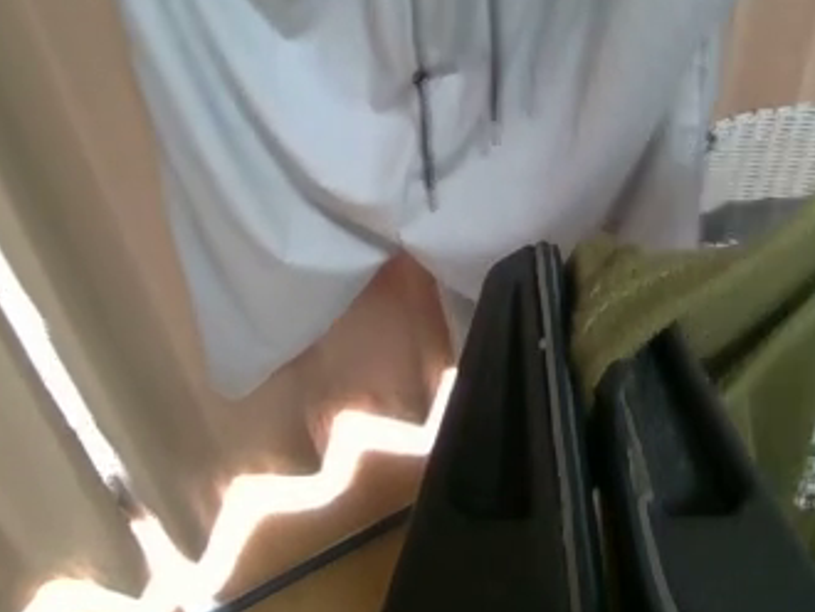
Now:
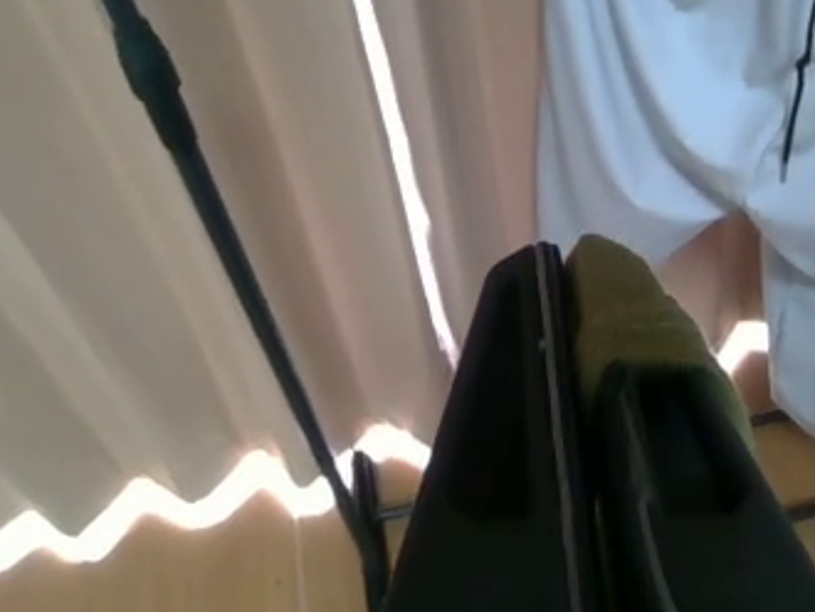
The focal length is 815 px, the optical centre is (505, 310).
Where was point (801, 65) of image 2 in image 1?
[419, 80]
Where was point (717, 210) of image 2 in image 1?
[379, 253]
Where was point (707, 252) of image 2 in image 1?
[389, 302]
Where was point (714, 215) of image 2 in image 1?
[378, 259]
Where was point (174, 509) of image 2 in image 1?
out of view
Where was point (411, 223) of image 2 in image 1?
[14, 322]
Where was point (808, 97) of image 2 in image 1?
[438, 114]
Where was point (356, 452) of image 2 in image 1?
out of view
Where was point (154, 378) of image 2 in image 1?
out of view
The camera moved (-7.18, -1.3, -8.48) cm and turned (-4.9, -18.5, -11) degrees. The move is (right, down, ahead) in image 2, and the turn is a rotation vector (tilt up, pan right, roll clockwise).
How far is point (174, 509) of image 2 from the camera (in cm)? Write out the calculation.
Same point in image 1: out of view, so can't triangulate
Estimated depth ≈ 129.8 cm
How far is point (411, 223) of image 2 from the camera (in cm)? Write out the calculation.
Same point in image 1: (14, 322)
Lens distortion: small
Corrected for the turn = (14, 322) rotated by (4.9, 18.5, 11) degrees = (332, 195)
Disparity in x = 332 − 411 = -79 px
Pixels from centre = 332 − 505 = -173 px
Depth = (focal length × move right − pixels from centre × move ahead) ÷ disparity = (815 × (-7.18) − (-173) × (-8.48)) ÷ (-79) = (-5851.7 − 1467.04) ÷ (-79) = -7318.74 ÷ (-79) = 92.6 cm
